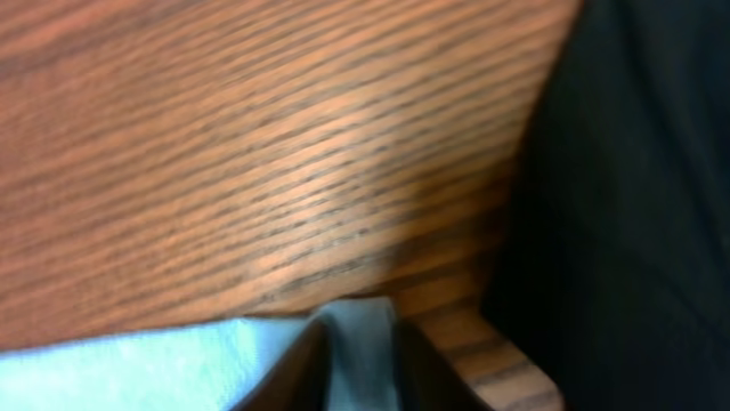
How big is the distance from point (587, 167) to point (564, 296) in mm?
31

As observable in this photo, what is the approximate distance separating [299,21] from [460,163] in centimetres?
5.6

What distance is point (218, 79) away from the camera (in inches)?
3.91

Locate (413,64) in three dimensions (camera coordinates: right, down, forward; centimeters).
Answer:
(1.3, -3.6, 9.5)

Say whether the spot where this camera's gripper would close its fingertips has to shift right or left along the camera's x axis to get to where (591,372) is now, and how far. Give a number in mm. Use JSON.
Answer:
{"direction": "right", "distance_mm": 55}

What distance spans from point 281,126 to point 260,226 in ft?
0.090

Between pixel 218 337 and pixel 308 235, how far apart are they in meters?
0.038

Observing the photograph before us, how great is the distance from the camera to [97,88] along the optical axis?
10.2 centimetres

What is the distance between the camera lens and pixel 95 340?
0.105 meters

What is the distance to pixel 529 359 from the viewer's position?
9.0 cm

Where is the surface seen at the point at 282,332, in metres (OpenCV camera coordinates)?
(-0.022, 0.035, 0.100)

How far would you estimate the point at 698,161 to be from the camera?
0.081m

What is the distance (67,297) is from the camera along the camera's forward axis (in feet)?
0.347

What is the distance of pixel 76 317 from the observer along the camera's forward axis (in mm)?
106

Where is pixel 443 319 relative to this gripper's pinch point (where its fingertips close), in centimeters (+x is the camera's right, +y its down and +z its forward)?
(2.1, -0.5, 0.1)

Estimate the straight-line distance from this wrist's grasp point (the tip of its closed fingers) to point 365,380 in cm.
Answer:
1.2

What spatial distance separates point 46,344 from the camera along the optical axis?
0.107 metres

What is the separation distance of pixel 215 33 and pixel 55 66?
0.048m

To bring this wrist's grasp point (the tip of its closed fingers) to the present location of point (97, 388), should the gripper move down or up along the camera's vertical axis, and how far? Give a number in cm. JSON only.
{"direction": "down", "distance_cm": 1.8}

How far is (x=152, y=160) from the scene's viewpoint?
0.102m

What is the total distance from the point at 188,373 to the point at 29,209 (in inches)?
2.61

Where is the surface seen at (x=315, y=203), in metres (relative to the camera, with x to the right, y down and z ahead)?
(-0.012, 0.000, 0.098)
